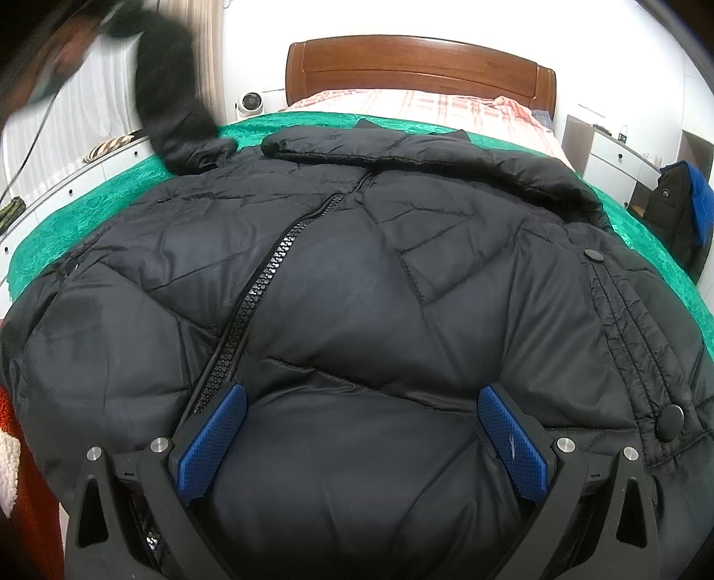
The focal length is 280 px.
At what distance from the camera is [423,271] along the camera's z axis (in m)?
0.124

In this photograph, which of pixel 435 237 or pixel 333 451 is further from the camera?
pixel 435 237

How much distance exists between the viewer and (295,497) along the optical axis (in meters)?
0.063

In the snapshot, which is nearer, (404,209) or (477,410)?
(477,410)

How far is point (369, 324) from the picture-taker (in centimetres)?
10.8

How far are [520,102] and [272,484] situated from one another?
2074mm

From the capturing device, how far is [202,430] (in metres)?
0.062

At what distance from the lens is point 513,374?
99mm

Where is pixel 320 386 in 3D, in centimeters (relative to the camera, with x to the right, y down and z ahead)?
(-1.6, 3.2, 10.7)

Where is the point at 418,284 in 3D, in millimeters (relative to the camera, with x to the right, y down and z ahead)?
(25, -9, 120)

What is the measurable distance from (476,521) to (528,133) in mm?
1704

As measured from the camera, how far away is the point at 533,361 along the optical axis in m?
0.099

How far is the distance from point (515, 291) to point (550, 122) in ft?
6.352

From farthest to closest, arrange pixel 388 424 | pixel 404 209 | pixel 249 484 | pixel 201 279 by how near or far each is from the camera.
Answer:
pixel 404 209, pixel 201 279, pixel 388 424, pixel 249 484

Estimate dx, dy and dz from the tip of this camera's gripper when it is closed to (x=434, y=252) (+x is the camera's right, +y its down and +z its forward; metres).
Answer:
(0.035, -0.063, 0.002)

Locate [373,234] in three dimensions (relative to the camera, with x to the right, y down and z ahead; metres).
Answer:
(0.006, -0.037, 0.140)

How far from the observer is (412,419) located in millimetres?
94

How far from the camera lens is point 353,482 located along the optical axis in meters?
0.070

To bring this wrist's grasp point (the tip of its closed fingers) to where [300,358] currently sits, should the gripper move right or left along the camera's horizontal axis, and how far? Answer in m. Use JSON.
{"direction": "left", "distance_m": 0.025}

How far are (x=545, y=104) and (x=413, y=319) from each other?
208.6 centimetres

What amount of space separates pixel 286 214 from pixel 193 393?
11.1cm

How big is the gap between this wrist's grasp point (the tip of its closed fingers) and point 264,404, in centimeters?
4.9

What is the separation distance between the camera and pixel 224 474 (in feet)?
0.210

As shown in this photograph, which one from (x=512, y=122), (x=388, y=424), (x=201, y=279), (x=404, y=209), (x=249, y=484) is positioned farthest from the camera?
(x=512, y=122)

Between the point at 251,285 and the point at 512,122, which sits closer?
the point at 251,285

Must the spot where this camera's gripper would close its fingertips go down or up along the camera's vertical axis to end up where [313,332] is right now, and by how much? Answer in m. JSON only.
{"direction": "up", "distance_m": 0.026}

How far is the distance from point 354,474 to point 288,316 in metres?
0.068
